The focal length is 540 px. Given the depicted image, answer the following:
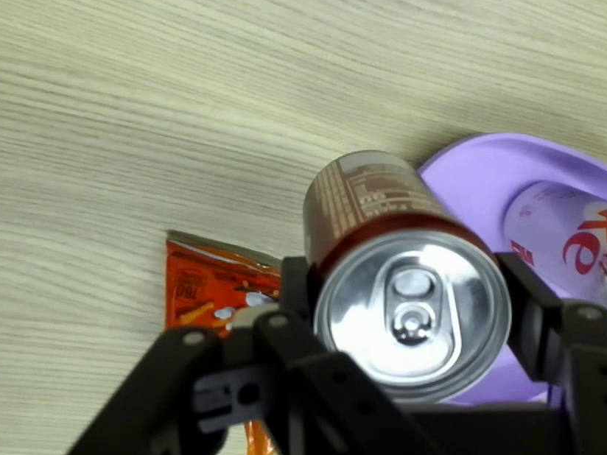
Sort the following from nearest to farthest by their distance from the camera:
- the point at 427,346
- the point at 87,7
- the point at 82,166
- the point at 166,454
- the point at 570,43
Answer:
the point at 166,454
the point at 427,346
the point at 87,7
the point at 82,166
the point at 570,43

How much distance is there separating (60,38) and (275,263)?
171 mm

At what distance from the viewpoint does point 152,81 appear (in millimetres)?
284

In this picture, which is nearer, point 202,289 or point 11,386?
point 202,289

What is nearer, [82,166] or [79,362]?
[82,166]

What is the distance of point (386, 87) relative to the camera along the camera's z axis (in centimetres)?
31.0

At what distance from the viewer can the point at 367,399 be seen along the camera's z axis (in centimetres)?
8.6

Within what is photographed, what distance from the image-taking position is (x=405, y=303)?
0.481 ft

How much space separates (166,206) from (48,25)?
0.358ft

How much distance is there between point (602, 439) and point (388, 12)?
26.4 cm

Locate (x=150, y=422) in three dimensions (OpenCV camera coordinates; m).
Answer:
(-0.026, 0.033, 0.090)

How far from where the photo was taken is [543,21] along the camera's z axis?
31.3 cm

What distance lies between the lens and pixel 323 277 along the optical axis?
147 millimetres

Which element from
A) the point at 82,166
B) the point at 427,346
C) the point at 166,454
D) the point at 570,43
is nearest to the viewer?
the point at 166,454

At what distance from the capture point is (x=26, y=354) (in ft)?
1.073

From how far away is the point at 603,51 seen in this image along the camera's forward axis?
328 mm

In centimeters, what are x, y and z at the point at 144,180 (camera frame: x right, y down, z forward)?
(-9.0, -2.7, 30.2)

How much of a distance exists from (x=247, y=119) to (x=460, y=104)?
12.8cm

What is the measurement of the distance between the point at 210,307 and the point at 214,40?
14.4 centimetres

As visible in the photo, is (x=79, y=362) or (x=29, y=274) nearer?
(x=29, y=274)

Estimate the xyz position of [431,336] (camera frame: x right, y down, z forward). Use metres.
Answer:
(0.035, 0.030, 0.148)

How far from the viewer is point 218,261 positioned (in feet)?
1.031

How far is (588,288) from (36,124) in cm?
29.8
